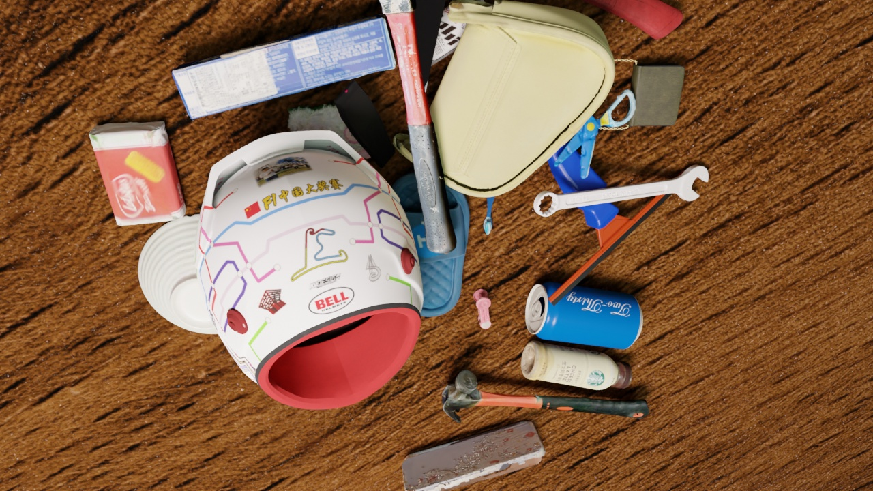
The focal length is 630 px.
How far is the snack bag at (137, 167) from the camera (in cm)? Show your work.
Edges: (125, 122), (150, 222)
Physical size across the line of sight ≈ 11.8 cm
Size in pixels = √((150 − 125)² + (222 − 122)²) = 103 px
Distance = focal length × physical size ÷ size in pixels = 630 × 11.8 ÷ 103 = 72.2 cm
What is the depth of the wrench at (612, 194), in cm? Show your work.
Edges: (534, 210), (708, 180)
Physical size across the line of sight ≈ 22.0 cm
Size in pixels = √((708 − 534)² + (210 − 180)²) = 177 px
Distance = focal length × physical size ÷ size in pixels = 630 × 22.0 ÷ 177 = 78.3 cm
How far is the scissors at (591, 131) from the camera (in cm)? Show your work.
Edges: (635, 97), (580, 170)
Physical size across the line of sight ≈ 10.8 cm
Size in pixels = √((635 − 580)² + (170 − 97)²) = 91 px
Distance = focal length × physical size ÷ size in pixels = 630 × 10.8 ÷ 91 = 74.8 cm
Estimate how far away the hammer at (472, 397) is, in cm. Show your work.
Edges: (442, 406), (645, 401)
Physical size across the line of sight ≈ 30.2 cm
Size in pixels = √((645 − 442)² + (406 − 401)²) = 203 px
Distance = focal length × physical size ÷ size in pixels = 630 × 30.2 ÷ 203 = 93.7 cm
